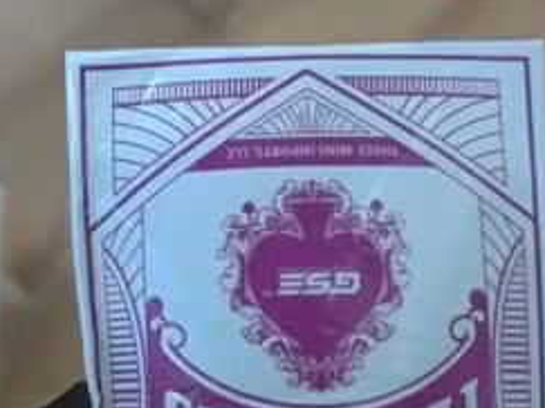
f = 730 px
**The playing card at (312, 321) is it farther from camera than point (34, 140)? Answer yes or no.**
no

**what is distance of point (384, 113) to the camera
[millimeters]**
~95 millimeters

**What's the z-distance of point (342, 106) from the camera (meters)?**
~0.095 meters

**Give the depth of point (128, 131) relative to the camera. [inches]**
~3.7 inches

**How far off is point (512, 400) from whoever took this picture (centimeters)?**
~8.8 centimeters

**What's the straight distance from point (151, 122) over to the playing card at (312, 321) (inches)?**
~1.3 inches

